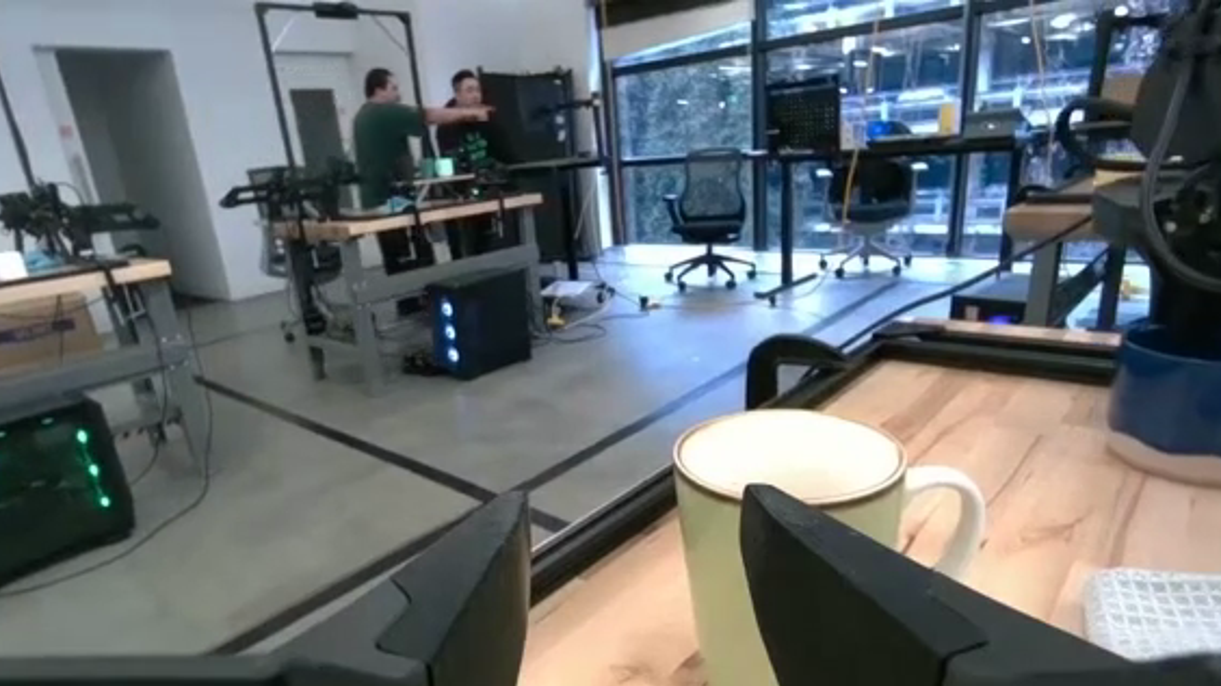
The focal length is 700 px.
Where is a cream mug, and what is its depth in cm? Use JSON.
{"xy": [832, 462], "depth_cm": 28.1}
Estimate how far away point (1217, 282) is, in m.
0.45
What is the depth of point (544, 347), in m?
3.86
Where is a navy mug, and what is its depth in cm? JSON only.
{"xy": [1183, 392], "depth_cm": 46.4}
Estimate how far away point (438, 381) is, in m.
3.46
